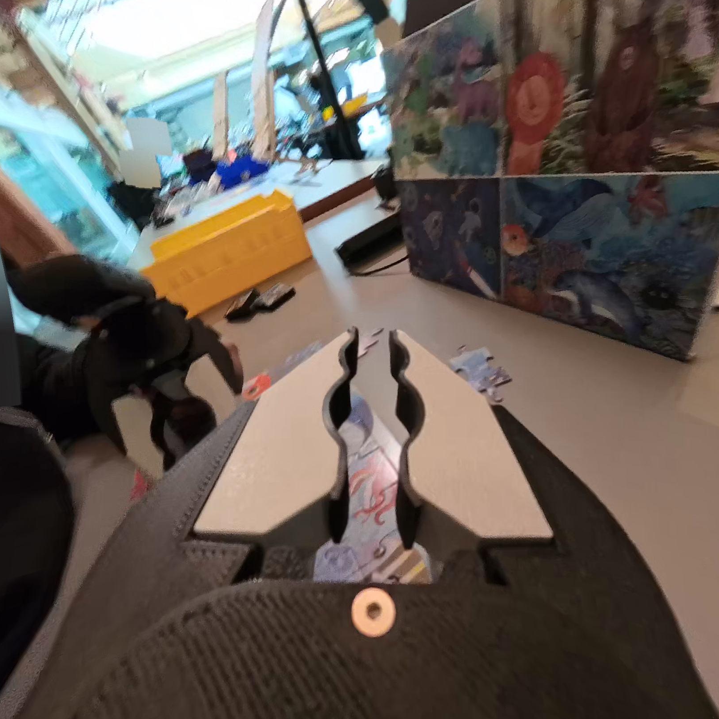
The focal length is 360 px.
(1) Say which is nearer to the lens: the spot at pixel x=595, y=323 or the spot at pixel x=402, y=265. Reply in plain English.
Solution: Going with the spot at pixel x=595, y=323.
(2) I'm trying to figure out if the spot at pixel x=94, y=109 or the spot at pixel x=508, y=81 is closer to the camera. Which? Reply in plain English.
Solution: It's the spot at pixel x=508, y=81.
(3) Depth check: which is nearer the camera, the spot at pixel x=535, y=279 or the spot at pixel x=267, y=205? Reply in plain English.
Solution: Should be the spot at pixel x=535, y=279.
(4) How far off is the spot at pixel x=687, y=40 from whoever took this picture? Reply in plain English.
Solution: Looks like 163 mm.
